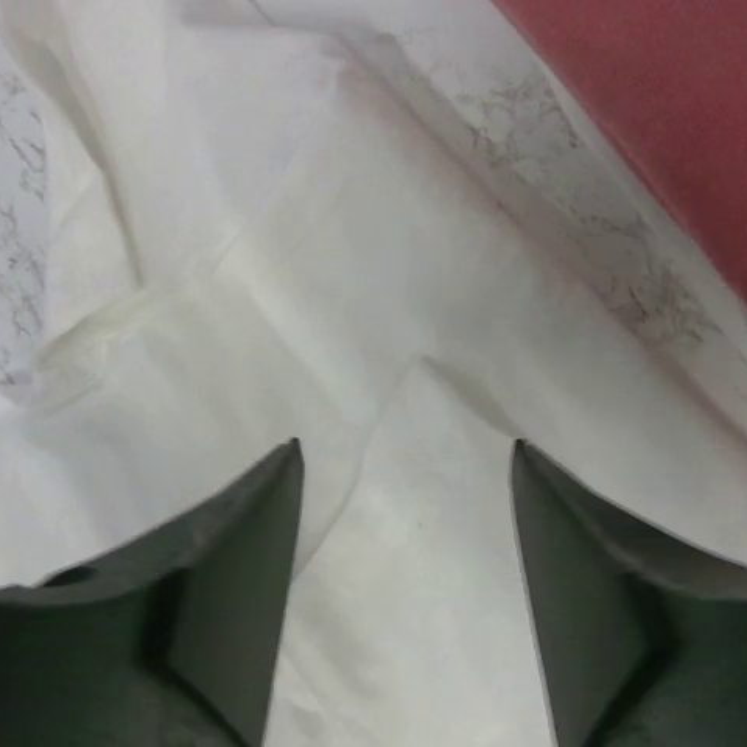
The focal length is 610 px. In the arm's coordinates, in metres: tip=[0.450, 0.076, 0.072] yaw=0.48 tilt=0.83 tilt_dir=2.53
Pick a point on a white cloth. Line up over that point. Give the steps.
White cloth: pixel (346, 299)
Where the gripper would land: (486, 415)
Gap right in the picture: about -0.052 m
Gap up in the picture: about 0.037 m
Picture right, in the arm's axes = (cos(yaw), sin(yaw)) = (cos(0.48), sin(0.48)) = (0.887, 0.462)
Picture up, in the arm's axes = (-sin(yaw), cos(yaw)) = (-0.462, 0.887)
Move = gap right * picture right + gap up * picture up = -0.052 * (0.887, 0.462) + 0.037 * (-0.462, 0.887) = (-0.063, 0.009) m
Target = tip + move = (0.450, 0.076) + (-0.063, 0.009) = (0.387, 0.085) m
Distance to move = sqrt((-0.063)^2 + 0.009^2) = 0.064 m
Already lined up (within 0.02 m)? 0.064 >= 0.02, so no
